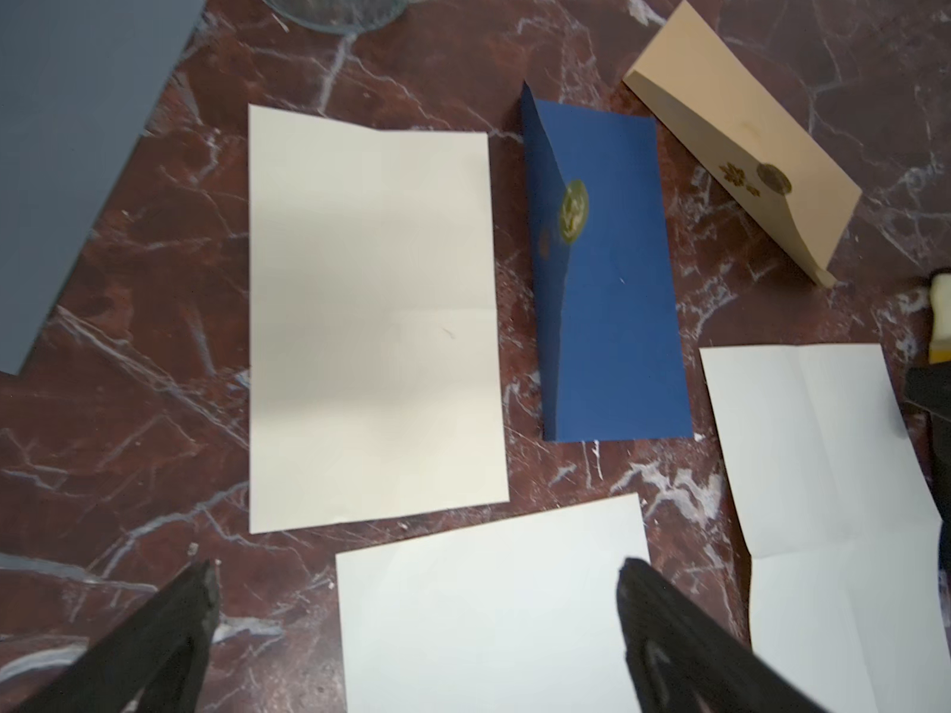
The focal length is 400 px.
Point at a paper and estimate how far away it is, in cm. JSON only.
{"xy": [377, 437], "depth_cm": 21.9}
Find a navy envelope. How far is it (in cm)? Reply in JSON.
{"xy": [611, 362], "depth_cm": 26.2}
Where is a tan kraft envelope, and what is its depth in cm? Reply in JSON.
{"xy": [781, 176], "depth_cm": 24.6}
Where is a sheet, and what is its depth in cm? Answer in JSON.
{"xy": [480, 622], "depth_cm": 21.7}
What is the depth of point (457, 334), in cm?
23.9
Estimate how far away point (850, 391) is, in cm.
30.7
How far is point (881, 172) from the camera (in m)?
0.36
